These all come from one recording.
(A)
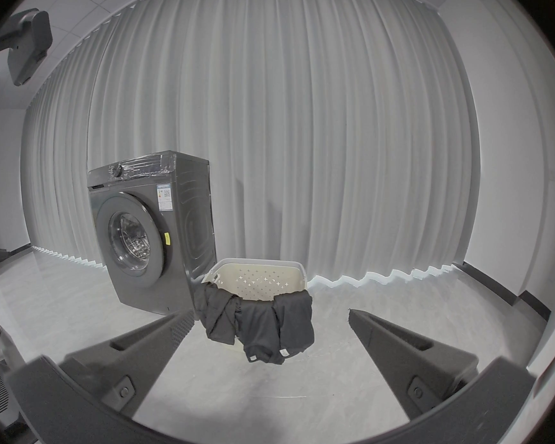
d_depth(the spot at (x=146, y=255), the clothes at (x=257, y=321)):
252mm
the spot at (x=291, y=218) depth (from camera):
1038mm
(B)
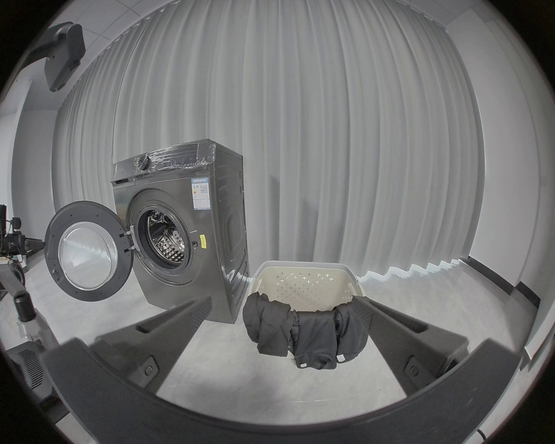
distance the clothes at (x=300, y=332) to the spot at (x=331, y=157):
866mm
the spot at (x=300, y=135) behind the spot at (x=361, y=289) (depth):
366mm
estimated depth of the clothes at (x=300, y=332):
382mm
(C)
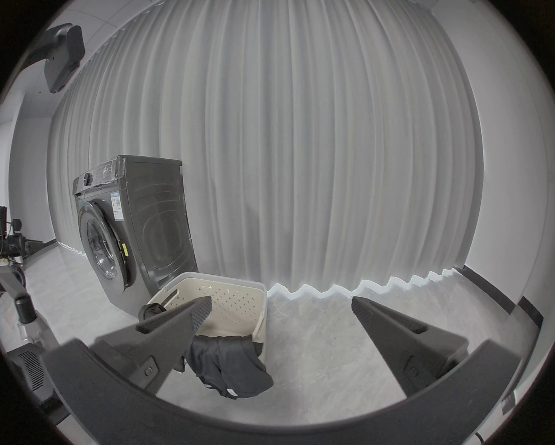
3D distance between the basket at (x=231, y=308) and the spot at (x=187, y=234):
511mm
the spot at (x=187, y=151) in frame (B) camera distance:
442mm
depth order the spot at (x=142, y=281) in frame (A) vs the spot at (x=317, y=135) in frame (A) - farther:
the spot at (x=317, y=135) in frame (A)
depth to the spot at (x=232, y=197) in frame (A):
1057mm
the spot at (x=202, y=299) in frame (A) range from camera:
489mm
